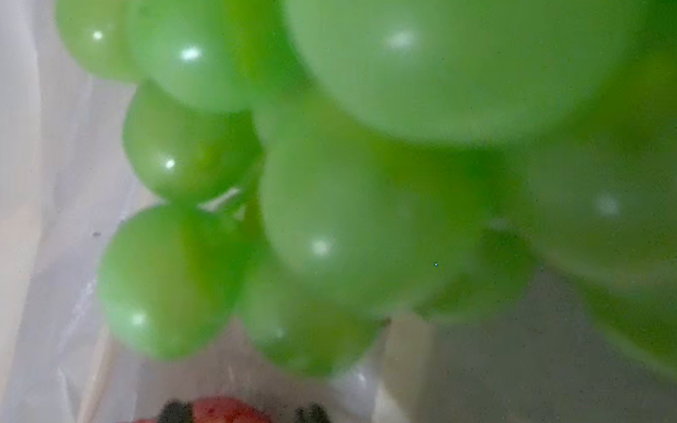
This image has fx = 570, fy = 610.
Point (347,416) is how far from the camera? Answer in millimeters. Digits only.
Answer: 127
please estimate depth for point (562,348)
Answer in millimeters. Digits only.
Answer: 94
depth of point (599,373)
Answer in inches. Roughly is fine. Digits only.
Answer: 4
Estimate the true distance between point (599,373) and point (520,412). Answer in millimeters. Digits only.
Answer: 15
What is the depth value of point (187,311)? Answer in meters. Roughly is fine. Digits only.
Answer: 0.07
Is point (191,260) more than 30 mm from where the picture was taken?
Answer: Yes
